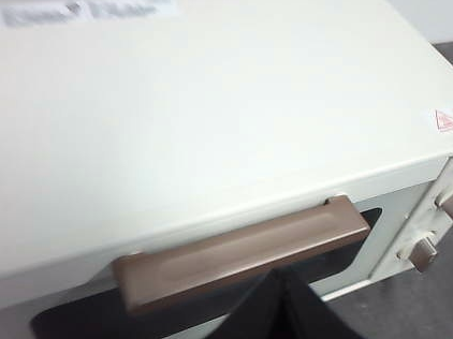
fingers to the beige handle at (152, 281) forward along the tool axis:
9.6cm
the beige handle lateral offset relative to the gripper:
left 6.2cm
